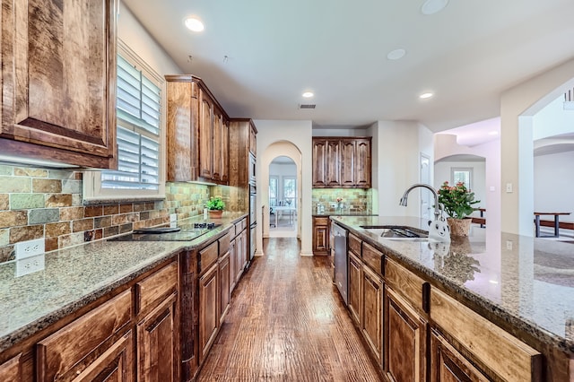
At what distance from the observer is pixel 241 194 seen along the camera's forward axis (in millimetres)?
4055

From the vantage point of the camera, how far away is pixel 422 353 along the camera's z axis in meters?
1.13

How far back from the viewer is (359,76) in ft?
10.1

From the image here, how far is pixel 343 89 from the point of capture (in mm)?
3465

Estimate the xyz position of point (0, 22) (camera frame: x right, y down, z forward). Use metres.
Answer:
(-0.89, -0.52, 0.76)

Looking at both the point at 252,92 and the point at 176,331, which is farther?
the point at 252,92

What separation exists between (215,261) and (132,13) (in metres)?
2.12

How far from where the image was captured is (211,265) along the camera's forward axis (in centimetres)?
192

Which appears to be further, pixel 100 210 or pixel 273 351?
pixel 273 351

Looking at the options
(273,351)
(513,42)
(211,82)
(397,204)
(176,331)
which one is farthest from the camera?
(397,204)

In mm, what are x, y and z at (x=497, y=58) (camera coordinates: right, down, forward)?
(2299, -1446, 2660)

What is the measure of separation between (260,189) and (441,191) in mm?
3582

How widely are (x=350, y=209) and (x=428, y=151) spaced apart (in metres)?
2.26

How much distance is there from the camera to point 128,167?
6.32 ft

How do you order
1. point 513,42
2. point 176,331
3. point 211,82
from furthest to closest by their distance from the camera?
1. point 211,82
2. point 513,42
3. point 176,331

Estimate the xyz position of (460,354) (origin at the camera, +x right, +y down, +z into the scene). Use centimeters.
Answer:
(64, 60, 90)

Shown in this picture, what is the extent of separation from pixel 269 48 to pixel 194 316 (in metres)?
2.48

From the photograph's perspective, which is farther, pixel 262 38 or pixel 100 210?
pixel 262 38

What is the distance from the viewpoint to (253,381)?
1691mm

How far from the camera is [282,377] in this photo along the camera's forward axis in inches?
67.8

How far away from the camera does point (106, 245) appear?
1.54m

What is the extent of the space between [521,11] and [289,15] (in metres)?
1.85

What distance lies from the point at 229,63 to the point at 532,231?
4.50 m
